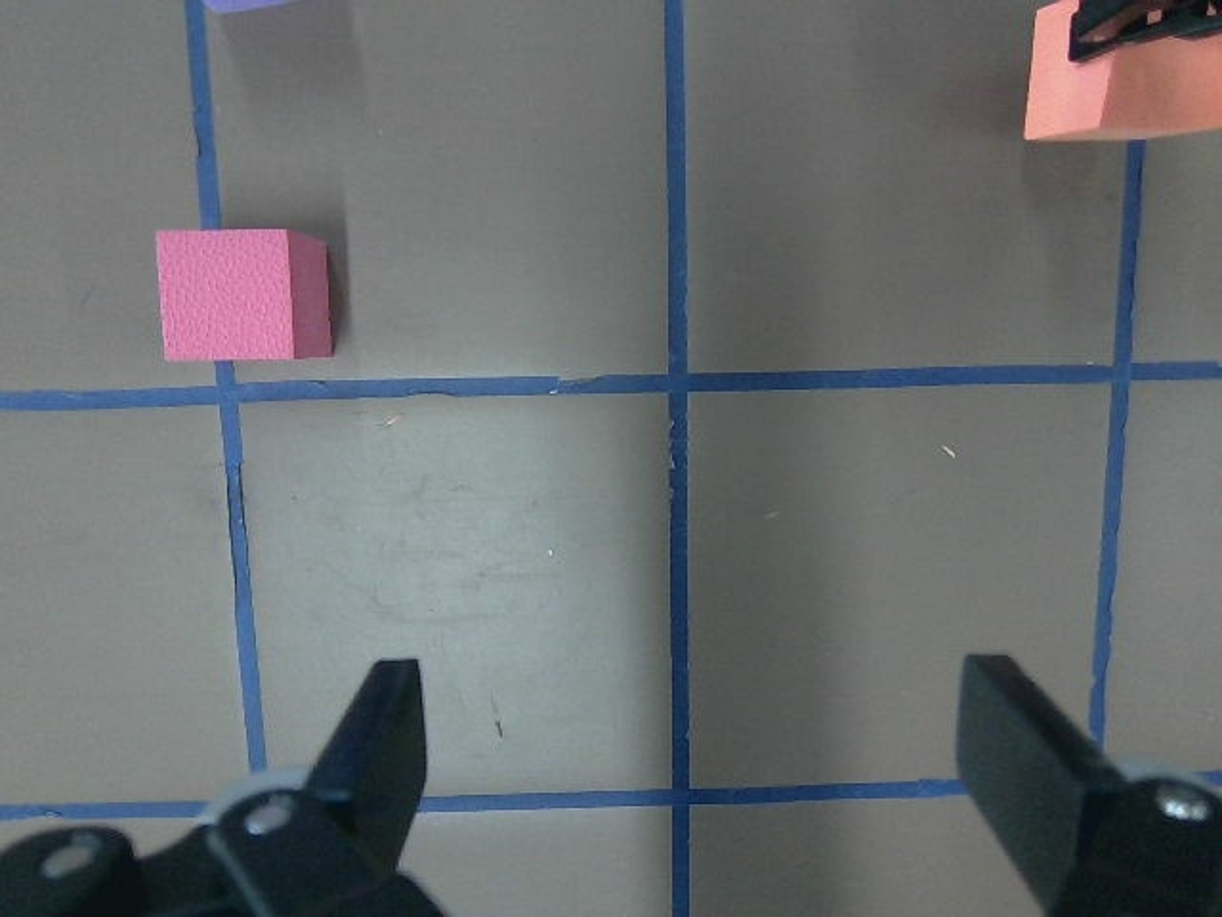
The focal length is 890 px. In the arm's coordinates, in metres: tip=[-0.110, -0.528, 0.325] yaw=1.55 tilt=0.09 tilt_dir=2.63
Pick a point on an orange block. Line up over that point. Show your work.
Orange block: at (1156, 86)
Where the gripper would land: (638, 448)
Offset right in the picture ~ 0.226 m
Offset up in the picture ~ 0.163 m
Picture right, in the arm's axes = (cos(yaw), sin(yaw)) = (cos(1.55), sin(1.55)) = (0.021, 1.000)
Picture up, in the arm's axes = (-sin(yaw), cos(yaw)) = (-1.000, 0.021)
Move = offset right * picture right + offset up * picture up = 0.226 * (0.021, 1.000) + 0.163 * (-1.000, 0.021) = (-0.158, 0.229) m
Target = tip + move = (-0.110, -0.528) + (-0.158, 0.229) = (-0.268, -0.299) m
Length of the move = sqrt((-0.158)**2 + 0.229**2) = 0.278 m
Already lined up (within 0.02 m)? 0.278 >= 0.02, so no
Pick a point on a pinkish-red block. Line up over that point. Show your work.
Pinkish-red block: at (243, 291)
Where the gripper would land: (638, 448)
Offset right in the picture ~ -0.181 m
Offset up in the picture ~ 0.084 m
Picture right, in the arm's axes = (cos(yaw), sin(yaw)) = (cos(1.55), sin(1.55)) = (0.021, 1.000)
Picture up, in the arm's axes = (-sin(yaw), cos(yaw)) = (-1.000, 0.021)
Move = offset right * picture right + offset up * picture up = -0.181 * (0.021, 1.000) + 0.084 * (-1.000, 0.021) = (-0.088, -0.179) m
Target = tip + move = (-0.110, -0.528) + (-0.088, -0.179) = (-0.198, -0.707) m
Length of the move = sqrt((-0.088)**2 + (-0.179)**2) = 0.199 m
Already lined up (within 0.02 m)? 0.199 >= 0.02, so no
